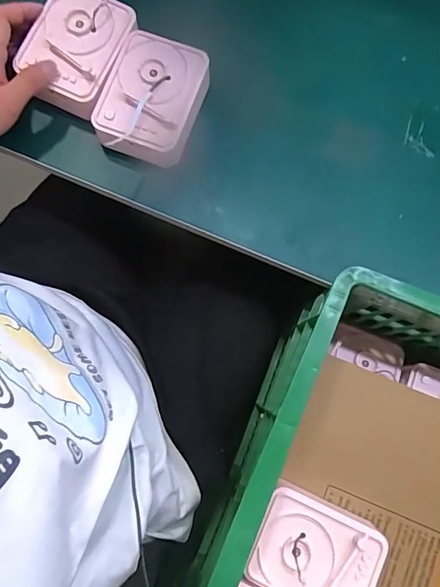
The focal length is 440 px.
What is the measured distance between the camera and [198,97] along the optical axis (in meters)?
0.483

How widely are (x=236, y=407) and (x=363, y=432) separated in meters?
0.204

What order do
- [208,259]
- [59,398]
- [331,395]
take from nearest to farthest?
[59,398]
[331,395]
[208,259]

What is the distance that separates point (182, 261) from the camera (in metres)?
0.634

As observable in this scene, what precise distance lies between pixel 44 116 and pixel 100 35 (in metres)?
0.108

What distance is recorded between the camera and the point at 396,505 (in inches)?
19.34

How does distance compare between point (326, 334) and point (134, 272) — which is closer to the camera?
point (326, 334)

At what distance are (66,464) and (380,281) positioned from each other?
1.029ft

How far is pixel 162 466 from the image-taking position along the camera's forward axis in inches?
19.82

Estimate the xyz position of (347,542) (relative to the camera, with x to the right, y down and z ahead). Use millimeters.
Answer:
(127, 250, 441)

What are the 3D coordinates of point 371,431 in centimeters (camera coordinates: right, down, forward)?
(17.5, 16.0, 51.1)

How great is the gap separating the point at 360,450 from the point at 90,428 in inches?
12.07

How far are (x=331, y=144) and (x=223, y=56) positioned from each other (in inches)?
7.28

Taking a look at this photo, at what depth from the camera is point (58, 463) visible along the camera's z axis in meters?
0.316

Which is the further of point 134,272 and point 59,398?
point 134,272

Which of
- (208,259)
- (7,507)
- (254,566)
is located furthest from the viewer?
(208,259)

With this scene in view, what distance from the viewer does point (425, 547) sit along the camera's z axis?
0.479 metres

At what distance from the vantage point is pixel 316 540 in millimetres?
445

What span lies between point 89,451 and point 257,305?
1.096 feet

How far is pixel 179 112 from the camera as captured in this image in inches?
18.07

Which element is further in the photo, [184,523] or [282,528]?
[184,523]

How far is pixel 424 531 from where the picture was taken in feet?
1.588

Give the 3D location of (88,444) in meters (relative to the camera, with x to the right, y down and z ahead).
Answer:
(-0.114, 0.130, 0.375)
